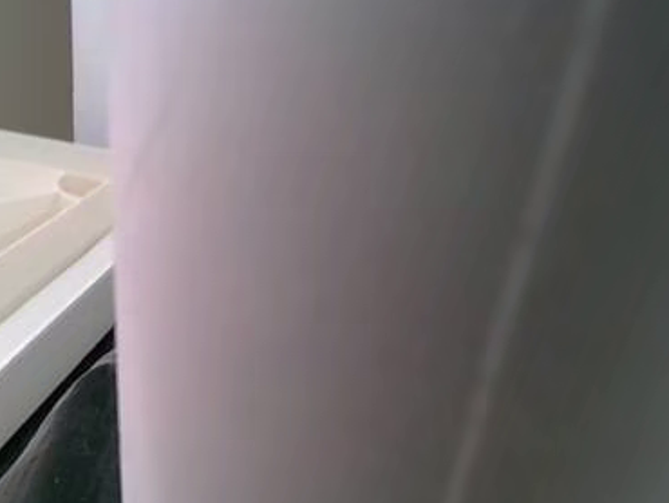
Operator: Checking: how far is the surface at (597,371) from my camera right now?
A: 10.9 cm
B: 5.7 cm
Robot: B: 5.7 cm
Operator: Checking: how far is the surface at (599,107) from my camera right now?
A: 0.8 cm
B: 5.1 cm
C: 2.7 cm
D: 1.4 cm
Robot: B: 5.1 cm
Operator: Checking: how far is the surface at (599,413) from my camera right now?
A: 3.7 cm
B: 5.8 cm
Robot: B: 5.8 cm
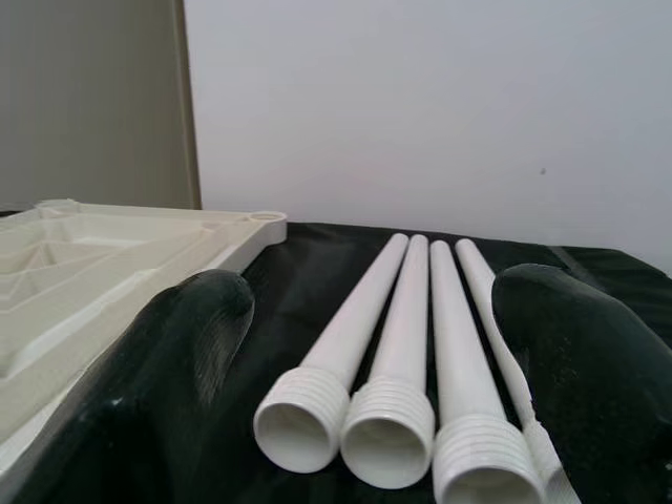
Operator: Checking: how far is the surface at (424,301) from my camera right now?
A: 66.6 cm
B: 12.4 cm
C: 21.8 cm
D: 38.1 cm
Robot: D: 38.1 cm
Operator: Checking: how far is the surface at (25,363) from my camera right now?
A: 135.6 cm
B: 14.0 cm
C: 63.6 cm
D: 29.8 cm
Robot: D: 29.8 cm
Operator: Checking: how far is the surface at (181,359) from my camera right now?
A: 6.5 cm
B: 14.1 cm
C: 3.0 cm
D: 30.8 cm
Robot: A: 6.5 cm
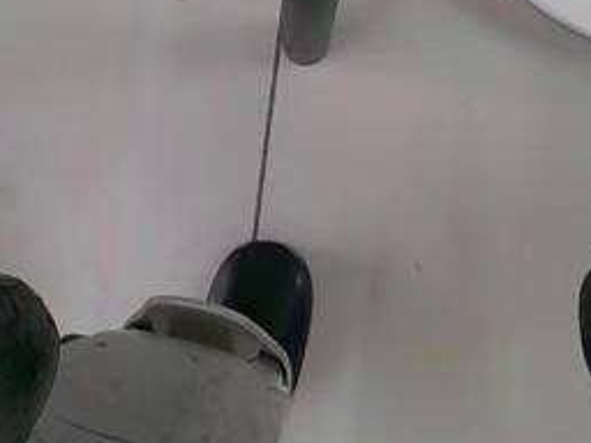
Operator: Checking: how far is the surface at (257,63) from my camera right now?
A: 38.3 cm
B: 22.6 cm
C: 64.7 cm
Robot: C: 64.7 cm
Operator: Checking: how far is the surface at (372,88) from my camera right now?
A: 19.2 cm
B: 119.7 cm
C: 35.3 cm
D: 65.0 cm
Robot: D: 65.0 cm
Operator: Checking: how far is the surface at (421,275) from my camera right now?
A: 15.9 cm
B: 32.0 cm
C: 64.5 cm
D: 7.9 cm
Robot: C: 64.5 cm
